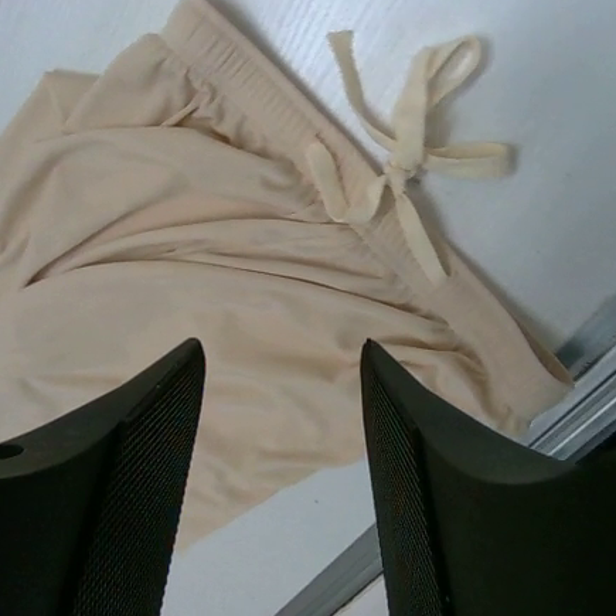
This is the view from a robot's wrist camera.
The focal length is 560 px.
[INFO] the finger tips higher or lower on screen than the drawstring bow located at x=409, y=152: Lower.
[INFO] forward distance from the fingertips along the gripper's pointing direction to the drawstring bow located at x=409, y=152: 17 cm.
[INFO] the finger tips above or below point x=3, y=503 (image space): Above.
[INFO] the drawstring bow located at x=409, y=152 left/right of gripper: Right.
